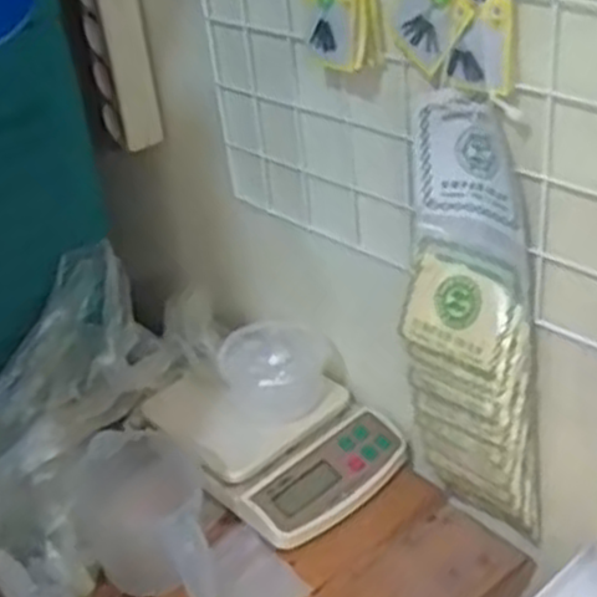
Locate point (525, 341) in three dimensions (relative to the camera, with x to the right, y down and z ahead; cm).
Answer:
(15.8, 3.0, 65.8)

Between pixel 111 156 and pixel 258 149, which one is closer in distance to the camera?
pixel 258 149

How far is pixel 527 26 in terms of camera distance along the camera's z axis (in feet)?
1.82

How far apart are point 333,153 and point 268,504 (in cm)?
29.4

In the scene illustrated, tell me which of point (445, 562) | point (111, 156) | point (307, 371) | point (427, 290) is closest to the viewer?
point (427, 290)

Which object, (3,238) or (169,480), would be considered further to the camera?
(3,238)

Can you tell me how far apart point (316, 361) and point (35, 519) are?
272 mm

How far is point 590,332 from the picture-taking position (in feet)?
2.12

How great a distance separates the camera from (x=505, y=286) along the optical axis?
64.3cm

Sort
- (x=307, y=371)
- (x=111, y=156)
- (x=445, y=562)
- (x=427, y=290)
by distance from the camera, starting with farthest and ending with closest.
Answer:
(x=111, y=156) > (x=307, y=371) > (x=445, y=562) > (x=427, y=290)

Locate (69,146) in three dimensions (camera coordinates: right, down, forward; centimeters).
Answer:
(-21.9, -14.5, 88.3)

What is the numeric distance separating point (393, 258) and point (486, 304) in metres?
0.15

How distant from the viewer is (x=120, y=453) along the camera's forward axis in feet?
2.61

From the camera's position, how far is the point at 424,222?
674 mm

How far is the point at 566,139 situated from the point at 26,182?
51.8 cm

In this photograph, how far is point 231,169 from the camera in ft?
2.69

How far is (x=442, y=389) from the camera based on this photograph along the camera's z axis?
0.71 m

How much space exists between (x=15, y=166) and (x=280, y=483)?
37.5 centimetres

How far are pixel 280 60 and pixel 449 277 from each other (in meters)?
0.22

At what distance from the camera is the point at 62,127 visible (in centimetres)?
86.3

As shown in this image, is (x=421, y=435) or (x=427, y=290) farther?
(x=421, y=435)

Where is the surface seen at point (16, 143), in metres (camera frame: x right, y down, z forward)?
(-0.254, -0.140, 0.835)

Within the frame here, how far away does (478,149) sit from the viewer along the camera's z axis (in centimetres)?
62.0
